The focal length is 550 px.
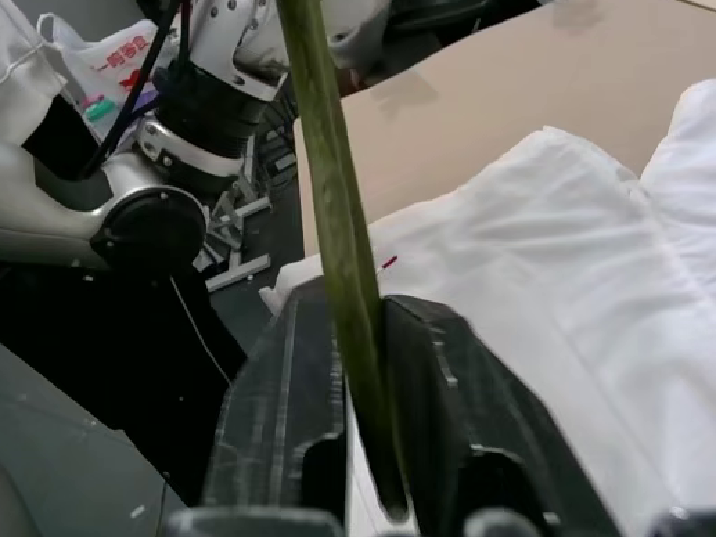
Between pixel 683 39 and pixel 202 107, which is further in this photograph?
pixel 683 39

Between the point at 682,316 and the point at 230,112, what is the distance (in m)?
0.253

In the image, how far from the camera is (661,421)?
23.2 centimetres

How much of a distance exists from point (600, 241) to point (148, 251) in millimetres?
274

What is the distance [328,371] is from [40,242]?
1.000 ft

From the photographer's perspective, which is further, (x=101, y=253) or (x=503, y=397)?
(x=101, y=253)

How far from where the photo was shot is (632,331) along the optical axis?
0.882 ft

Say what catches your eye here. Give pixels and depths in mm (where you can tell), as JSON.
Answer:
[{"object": "shorts", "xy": [575, 256], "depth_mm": 322}, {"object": "wire", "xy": [319, 146]}]

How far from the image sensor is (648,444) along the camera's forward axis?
22.7 cm

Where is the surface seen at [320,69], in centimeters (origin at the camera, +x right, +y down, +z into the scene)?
(-0.6, -2.9, 7.9)

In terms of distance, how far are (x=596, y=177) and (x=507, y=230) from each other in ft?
0.210

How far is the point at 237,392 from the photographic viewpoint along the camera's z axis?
62 millimetres

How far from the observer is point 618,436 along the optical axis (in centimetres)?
23.4

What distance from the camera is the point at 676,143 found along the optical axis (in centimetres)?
33.3

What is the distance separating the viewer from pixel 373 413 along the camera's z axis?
0.079 metres

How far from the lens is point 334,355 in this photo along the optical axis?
0.070m

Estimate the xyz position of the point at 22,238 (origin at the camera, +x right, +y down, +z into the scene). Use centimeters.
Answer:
(-19.4, -1.7, 30.1)

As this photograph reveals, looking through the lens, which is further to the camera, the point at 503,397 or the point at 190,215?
the point at 190,215
